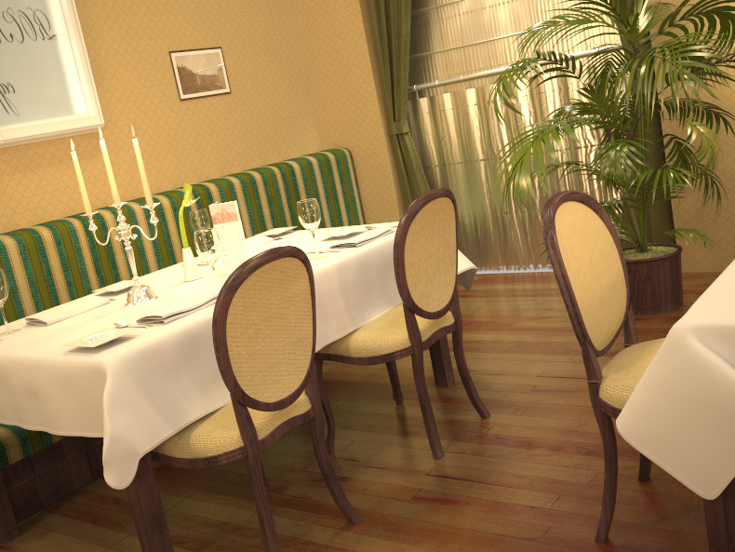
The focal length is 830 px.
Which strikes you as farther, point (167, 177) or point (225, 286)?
point (167, 177)

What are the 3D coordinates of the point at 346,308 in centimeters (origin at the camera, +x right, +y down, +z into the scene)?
(-8, 12, 306)

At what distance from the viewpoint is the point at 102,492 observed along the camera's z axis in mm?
3285

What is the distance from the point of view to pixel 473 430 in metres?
3.21

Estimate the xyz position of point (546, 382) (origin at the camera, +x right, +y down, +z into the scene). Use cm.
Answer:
(76, 45, 355)

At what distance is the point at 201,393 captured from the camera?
2.47 metres

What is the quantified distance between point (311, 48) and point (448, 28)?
1.02 meters

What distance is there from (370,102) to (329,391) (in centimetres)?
250

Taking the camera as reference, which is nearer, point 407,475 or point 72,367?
point 72,367

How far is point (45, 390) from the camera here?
8.06 ft

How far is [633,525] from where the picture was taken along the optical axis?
237 cm

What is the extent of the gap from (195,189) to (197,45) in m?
0.95

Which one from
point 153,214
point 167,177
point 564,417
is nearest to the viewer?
point 153,214

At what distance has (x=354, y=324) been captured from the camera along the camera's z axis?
3084 millimetres

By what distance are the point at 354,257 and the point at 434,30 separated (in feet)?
9.54

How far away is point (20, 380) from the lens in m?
2.53

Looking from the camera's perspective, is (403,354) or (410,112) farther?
(410,112)

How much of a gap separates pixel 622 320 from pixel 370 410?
57.6 inches

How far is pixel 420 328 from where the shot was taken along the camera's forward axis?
3031 millimetres

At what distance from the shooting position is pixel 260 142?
214 inches

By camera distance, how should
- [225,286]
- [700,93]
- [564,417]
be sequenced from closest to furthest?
[225,286]
[564,417]
[700,93]

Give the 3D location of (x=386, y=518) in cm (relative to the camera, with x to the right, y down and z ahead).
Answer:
(6, 78, 267)

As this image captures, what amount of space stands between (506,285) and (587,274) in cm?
306
